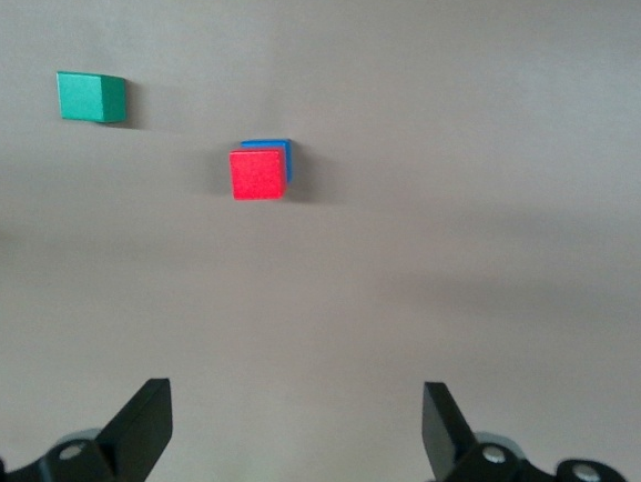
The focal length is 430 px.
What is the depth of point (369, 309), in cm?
56.9
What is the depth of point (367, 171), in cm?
52.1
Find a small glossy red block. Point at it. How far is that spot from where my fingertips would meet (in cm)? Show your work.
Where the fingertips would meet: at (301, 392), depth ~ 16.4 cm
Small glossy red block: at (258, 178), depth ~ 42.6 cm
Ahead = object depth - fingertip depth = 42.6 - 16.4 = 26.2 cm
Right of the fingertips ~ -6.0 cm
Down from the fingertips ~ -11.7 cm
Straight-line distance = sqrt(ahead**2 + right**2 + down**2) = sqrt(26.2**2 + (-6.0)**2 + (-11.7)**2) = 29.3 cm
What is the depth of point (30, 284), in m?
0.577
